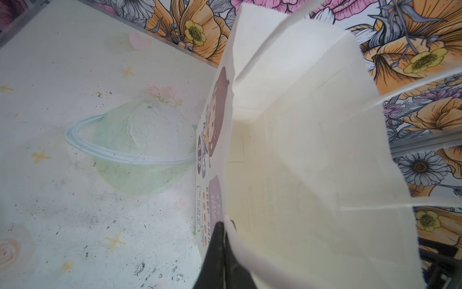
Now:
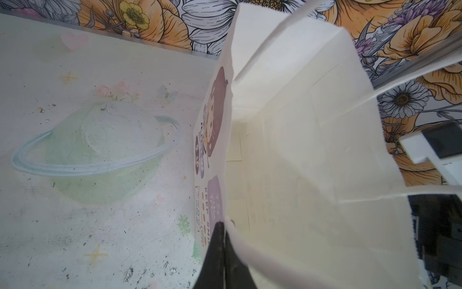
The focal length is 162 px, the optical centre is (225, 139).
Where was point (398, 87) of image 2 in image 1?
[417, 154]
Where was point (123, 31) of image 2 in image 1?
[180, 42]
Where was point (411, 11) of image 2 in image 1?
[444, 91]
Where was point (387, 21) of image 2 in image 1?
[419, 93]
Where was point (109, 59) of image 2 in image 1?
[163, 64]
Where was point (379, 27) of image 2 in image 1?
[410, 97]
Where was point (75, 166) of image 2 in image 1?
[115, 152]
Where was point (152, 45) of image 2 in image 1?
[201, 60]
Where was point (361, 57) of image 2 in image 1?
[387, 118]
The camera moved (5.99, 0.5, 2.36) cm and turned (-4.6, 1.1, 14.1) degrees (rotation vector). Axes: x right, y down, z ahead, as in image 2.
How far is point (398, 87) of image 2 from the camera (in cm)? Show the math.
In image 1: (417, 154)
Lens distortion: small
Corrected for the turn = (417, 154) rotated by (4.6, -1.1, -14.1) degrees = (407, 95)
Shift in x = 407 - 398 = 9 px, too small to triangulate
Depth by eye ≈ 58.1 cm
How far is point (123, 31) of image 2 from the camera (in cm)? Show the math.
In image 1: (180, 42)
Lens distortion: small, but non-square pixels can throw off triangulation
Depth by eye ≈ 41.6 cm
